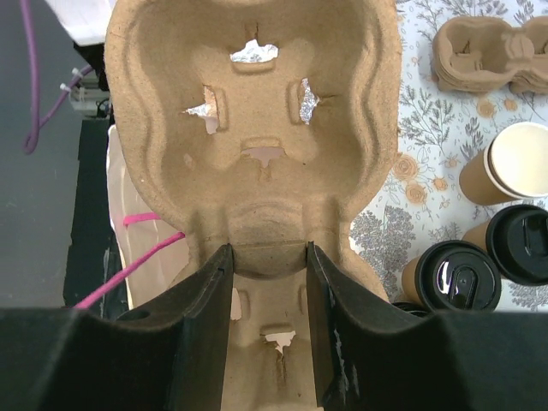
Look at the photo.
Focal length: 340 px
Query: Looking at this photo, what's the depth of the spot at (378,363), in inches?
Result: 2.0 inches.
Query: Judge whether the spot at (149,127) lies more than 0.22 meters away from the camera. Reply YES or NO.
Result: NO.
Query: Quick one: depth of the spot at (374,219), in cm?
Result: 46.4 centimeters.
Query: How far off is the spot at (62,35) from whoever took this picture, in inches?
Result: 20.9 inches.
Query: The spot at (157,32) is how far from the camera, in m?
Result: 0.120 meters.
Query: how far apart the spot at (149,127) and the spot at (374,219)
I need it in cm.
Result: 39.0 centimeters.
